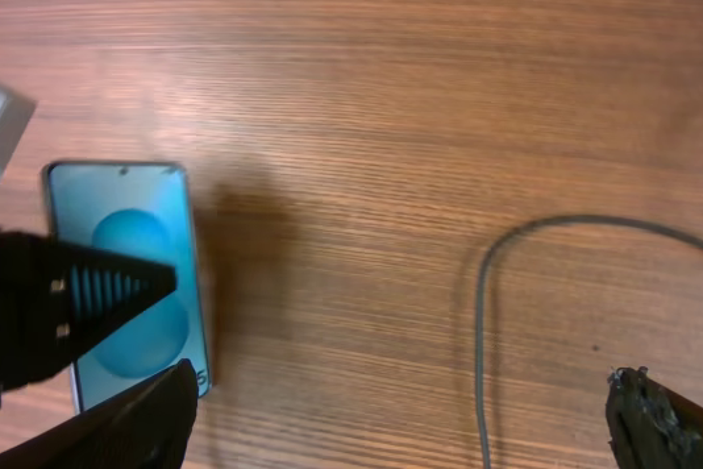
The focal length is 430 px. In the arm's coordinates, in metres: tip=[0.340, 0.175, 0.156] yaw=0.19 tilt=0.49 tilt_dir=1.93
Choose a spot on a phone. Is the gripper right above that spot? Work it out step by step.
Phone: at (119, 204)
Going straight down, the gripper lands at: (429, 303)
Error right in the picture ≈ -0.169 m
Error up in the picture ≈ 0.056 m
Picture right, in the arm's axes = (cos(yaw), sin(yaw)) = (cos(0.19), sin(0.19)) = (0.982, 0.189)
Picture up, in the arm's axes = (-sin(yaw), cos(yaw)) = (-0.189, 0.982)
Move = error right × picture right + error up × picture up = -0.169 × (0.982, 0.189) + 0.056 × (-0.189, 0.982) = (-0.177, 0.023) m
New position = tip + move = (0.340, 0.175) + (-0.177, 0.023) = (0.163, 0.198) m
Length of the move = √((-0.177)² + 0.023²) = 0.178 m
Lined up (within 0.02 m)? 0.178 ≥ 0.02, so no
